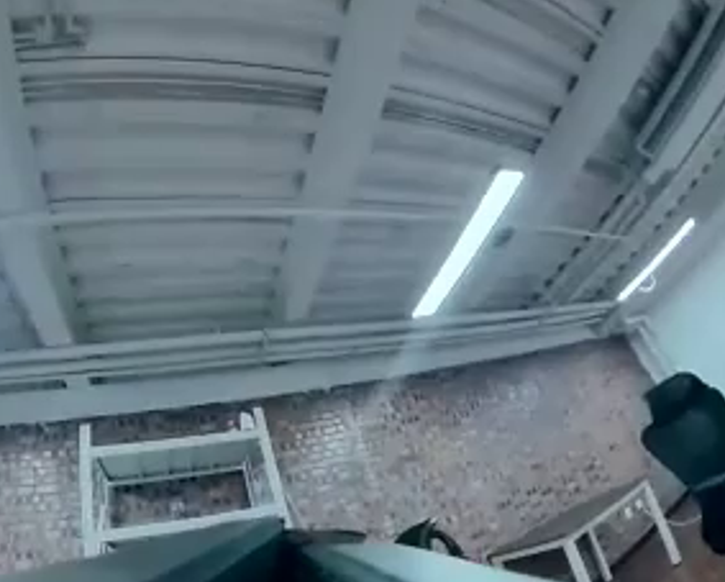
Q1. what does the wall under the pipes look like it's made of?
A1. it looks like it's made of brick.

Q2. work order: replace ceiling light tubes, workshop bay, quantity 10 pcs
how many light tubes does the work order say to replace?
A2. 10 pcs

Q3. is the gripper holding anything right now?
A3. nothing that i can see

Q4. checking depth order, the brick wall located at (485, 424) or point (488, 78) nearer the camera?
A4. Point (488, 78)

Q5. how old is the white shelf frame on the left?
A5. can't tell from the photo

